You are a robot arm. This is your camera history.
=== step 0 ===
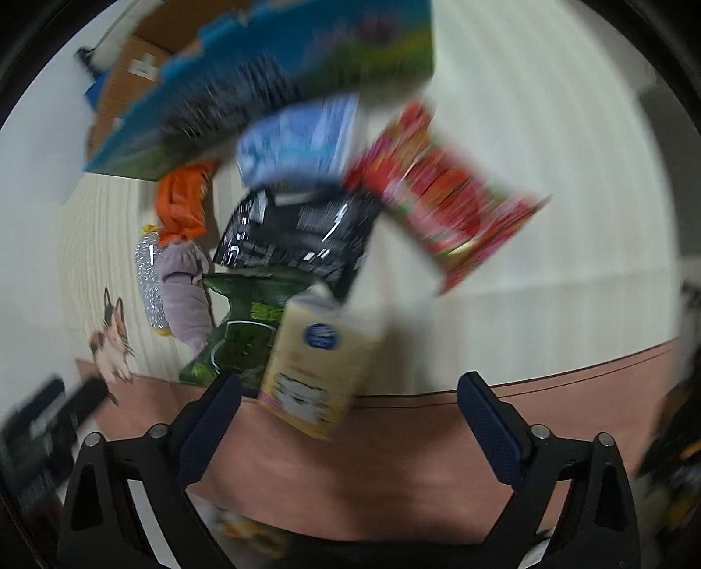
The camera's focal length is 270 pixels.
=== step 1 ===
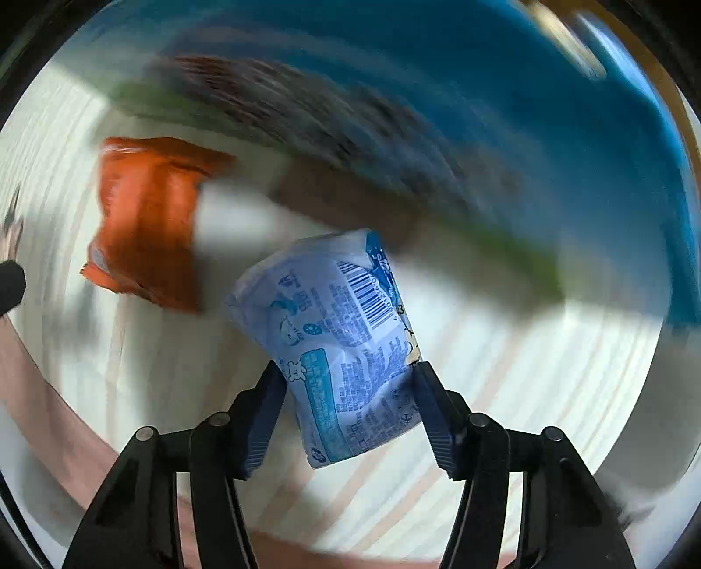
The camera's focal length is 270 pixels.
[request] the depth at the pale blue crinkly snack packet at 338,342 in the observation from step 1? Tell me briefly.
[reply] About 3.8 in.
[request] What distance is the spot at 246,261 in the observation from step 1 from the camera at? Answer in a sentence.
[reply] The spot at 246,261 in the observation from step 1 sits about 5.0 in away.
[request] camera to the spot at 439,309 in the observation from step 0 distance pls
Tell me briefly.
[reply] Roughly 5.9 in.
